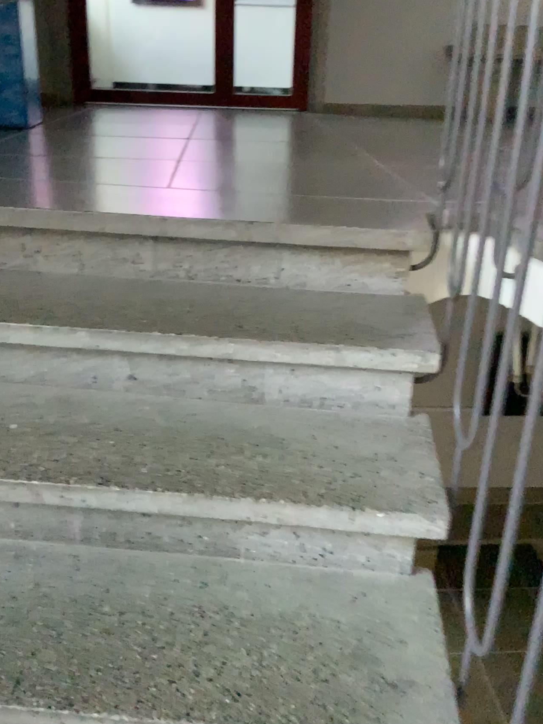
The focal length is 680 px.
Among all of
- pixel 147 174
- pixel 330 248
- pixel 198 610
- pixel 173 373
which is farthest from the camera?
pixel 147 174

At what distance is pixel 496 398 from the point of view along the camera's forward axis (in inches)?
39.0

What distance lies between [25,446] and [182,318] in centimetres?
42

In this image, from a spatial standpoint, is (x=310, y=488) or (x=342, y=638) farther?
(x=310, y=488)

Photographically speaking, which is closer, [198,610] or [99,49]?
[198,610]

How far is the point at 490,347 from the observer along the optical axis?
41.5 inches

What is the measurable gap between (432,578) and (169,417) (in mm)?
587

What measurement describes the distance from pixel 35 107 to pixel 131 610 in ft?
8.87

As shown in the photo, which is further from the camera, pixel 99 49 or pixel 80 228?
pixel 99 49

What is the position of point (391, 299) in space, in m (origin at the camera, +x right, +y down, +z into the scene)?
(0.28, -0.14, 1.57)

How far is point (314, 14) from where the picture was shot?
464cm

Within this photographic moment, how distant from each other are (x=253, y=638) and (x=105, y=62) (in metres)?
4.64

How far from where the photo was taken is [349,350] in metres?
1.37

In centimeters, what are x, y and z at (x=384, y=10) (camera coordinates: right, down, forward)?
(78, -242, 464)

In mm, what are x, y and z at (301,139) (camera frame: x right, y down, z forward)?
(144, -1076, 3270)

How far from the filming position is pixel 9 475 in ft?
3.98

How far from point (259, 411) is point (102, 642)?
1.76ft

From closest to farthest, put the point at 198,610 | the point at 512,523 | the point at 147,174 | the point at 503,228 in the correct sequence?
the point at 512,523
the point at 503,228
the point at 198,610
the point at 147,174

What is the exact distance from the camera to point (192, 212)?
1.64 metres

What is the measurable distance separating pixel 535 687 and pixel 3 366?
46.5 inches

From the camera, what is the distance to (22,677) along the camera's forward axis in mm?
1021

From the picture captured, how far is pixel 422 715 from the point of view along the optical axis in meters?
0.98

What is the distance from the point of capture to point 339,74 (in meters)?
4.79
